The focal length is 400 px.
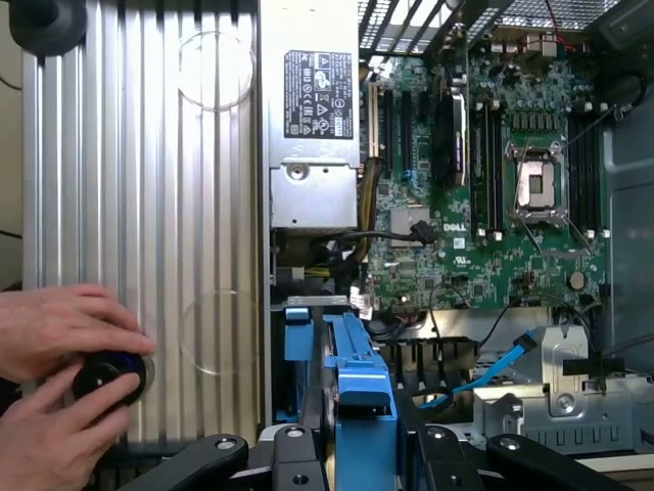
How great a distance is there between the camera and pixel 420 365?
1.227 ft

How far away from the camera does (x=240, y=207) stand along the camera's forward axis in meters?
0.454

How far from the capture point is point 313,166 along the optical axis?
291 mm

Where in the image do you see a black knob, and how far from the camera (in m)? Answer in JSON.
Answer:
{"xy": [103, 382], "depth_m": 0.381}

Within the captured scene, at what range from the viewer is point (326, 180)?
293 mm

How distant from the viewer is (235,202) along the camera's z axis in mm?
453

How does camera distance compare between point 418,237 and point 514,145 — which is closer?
point 418,237

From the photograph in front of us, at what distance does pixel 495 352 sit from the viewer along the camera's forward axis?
1.551 ft

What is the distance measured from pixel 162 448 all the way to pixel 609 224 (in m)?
0.575

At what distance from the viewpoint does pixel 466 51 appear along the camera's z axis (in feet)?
1.268

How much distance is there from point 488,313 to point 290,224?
299mm

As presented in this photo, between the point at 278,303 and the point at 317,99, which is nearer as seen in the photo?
the point at 317,99

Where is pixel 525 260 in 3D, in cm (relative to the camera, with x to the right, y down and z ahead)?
(23.3, 1.2, 46.8)

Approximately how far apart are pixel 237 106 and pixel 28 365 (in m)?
0.330

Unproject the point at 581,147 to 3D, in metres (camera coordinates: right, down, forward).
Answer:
(0.305, -0.122, 0.474)

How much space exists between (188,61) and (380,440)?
1.503 feet

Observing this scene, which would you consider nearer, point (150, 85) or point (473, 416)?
point (473, 416)

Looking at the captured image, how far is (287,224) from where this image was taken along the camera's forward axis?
28.9cm
